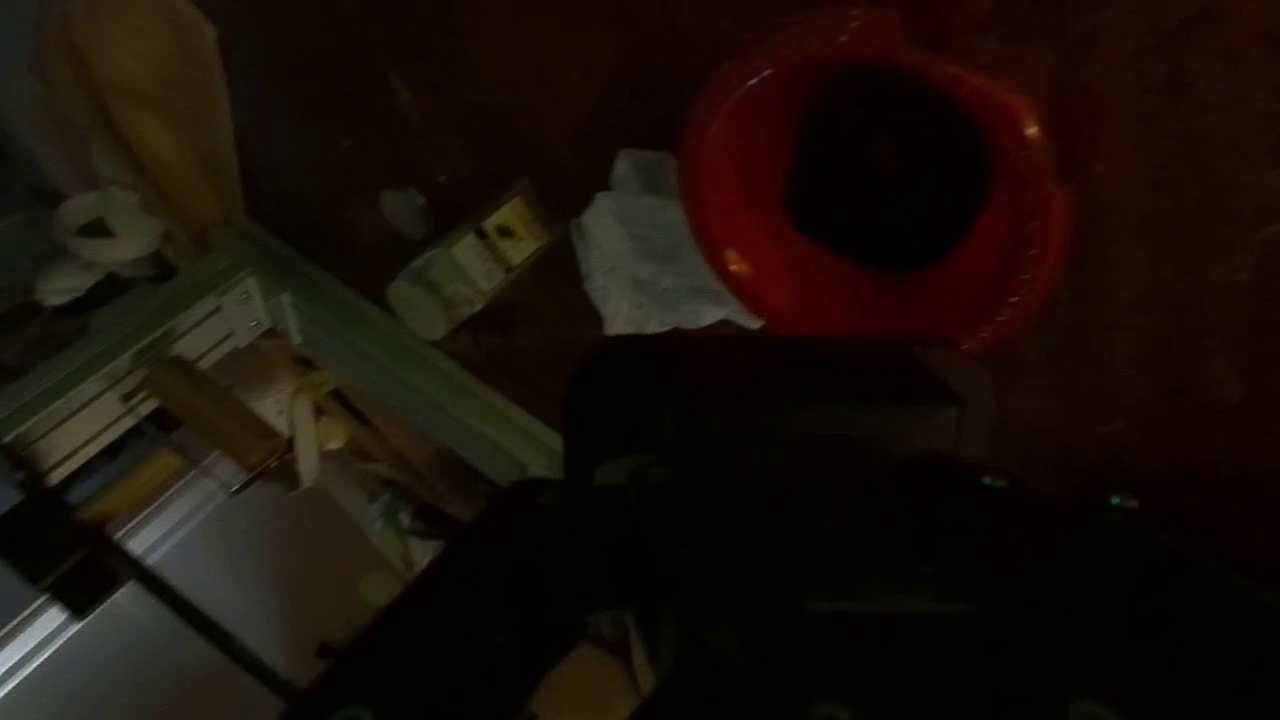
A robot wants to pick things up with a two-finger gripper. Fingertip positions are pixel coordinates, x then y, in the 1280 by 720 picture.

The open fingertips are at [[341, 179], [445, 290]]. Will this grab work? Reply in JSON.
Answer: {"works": false, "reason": "finger_hits_object"}

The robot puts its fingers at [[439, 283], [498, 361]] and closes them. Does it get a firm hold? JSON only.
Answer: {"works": false, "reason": "finger_hits_object"}

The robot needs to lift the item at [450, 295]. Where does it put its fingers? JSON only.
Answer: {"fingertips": [[418, 232], [487, 318]]}

